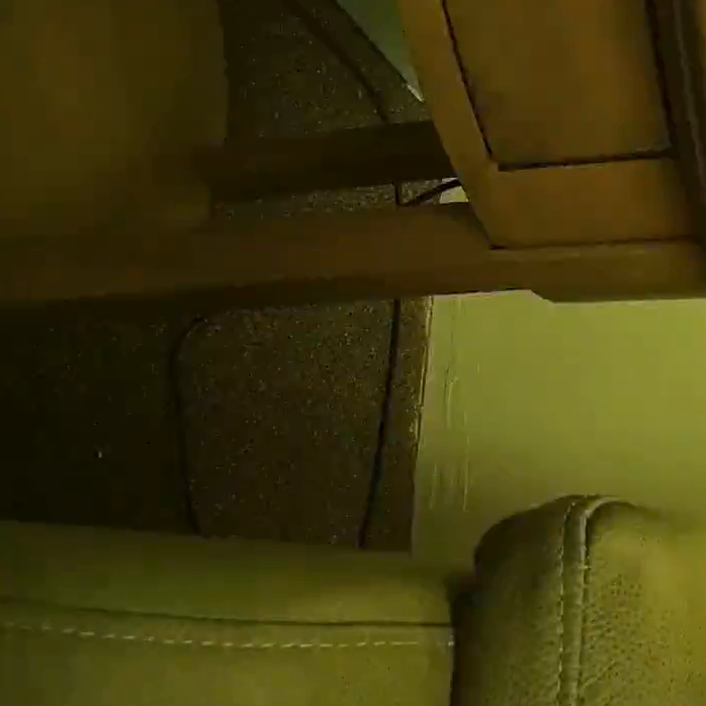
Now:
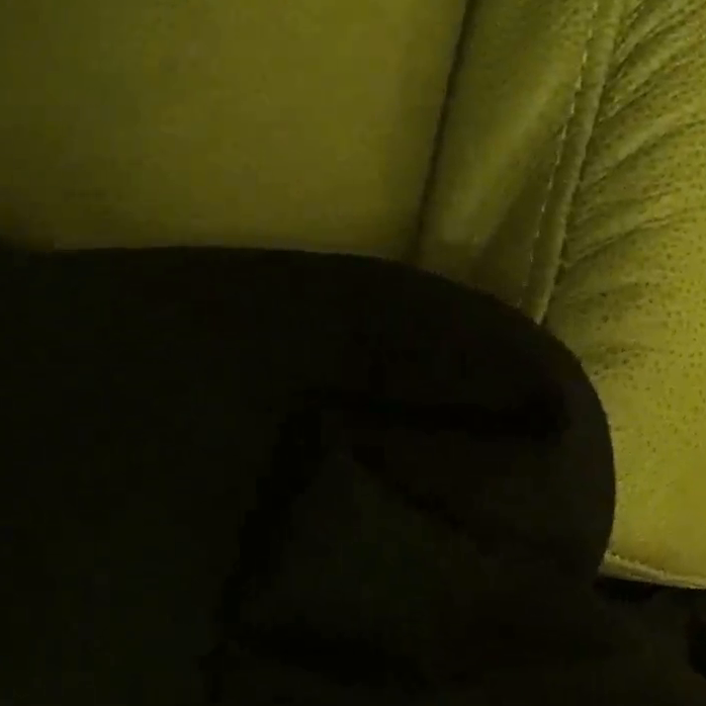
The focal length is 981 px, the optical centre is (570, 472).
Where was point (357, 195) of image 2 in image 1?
out of view
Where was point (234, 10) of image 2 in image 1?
out of view
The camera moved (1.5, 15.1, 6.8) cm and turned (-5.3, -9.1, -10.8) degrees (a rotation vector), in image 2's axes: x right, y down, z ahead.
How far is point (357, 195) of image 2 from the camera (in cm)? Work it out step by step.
In image 1: out of view, so can't triangulate
Depth: about 18.1 cm
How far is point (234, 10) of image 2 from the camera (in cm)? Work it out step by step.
In image 1: out of view, so can't triangulate
Depth: about 16.1 cm
